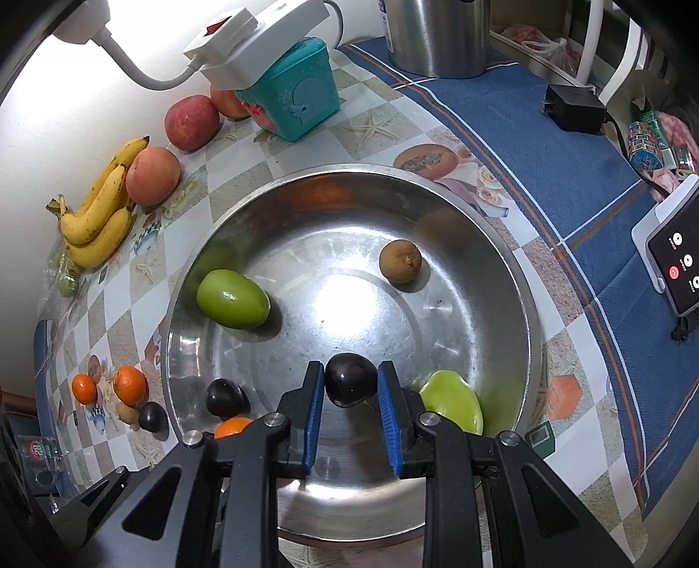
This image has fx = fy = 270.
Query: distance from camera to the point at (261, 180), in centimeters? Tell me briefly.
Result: The distance between the lens and the point at (261, 180) is 21.5 cm.
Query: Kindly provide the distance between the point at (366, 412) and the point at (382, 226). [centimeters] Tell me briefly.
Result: The distance separating the point at (366, 412) and the point at (382, 226) is roughly 11.8 cm.
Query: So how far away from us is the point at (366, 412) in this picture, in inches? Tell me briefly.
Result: From where the picture was taken, the point at (366, 412) is about 6.0 in away.
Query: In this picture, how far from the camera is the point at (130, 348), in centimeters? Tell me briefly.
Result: Relative to the camera, the point at (130, 348) sits at a depth of 20.8 cm.
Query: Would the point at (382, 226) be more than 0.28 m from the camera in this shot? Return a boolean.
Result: False
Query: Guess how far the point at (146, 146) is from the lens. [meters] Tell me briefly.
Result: Measured from the camera, the point at (146, 146) is 0.233 m away.
